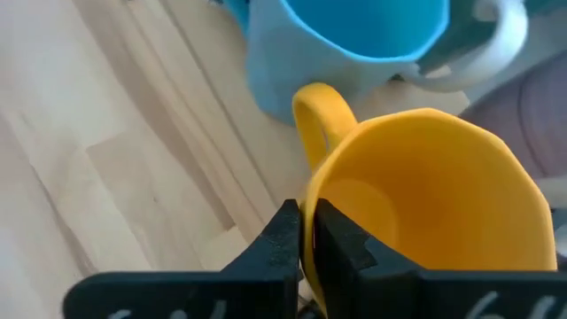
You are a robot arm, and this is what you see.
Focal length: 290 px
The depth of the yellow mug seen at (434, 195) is 13.9 centimeters.
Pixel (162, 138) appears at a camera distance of 32.0 centimeters.
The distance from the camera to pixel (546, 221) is 10.9 centimeters.
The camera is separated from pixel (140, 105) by 32.1 centimeters.
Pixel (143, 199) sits 30.1 centimeters from the camera.
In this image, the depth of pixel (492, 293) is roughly 3.5 centimeters.
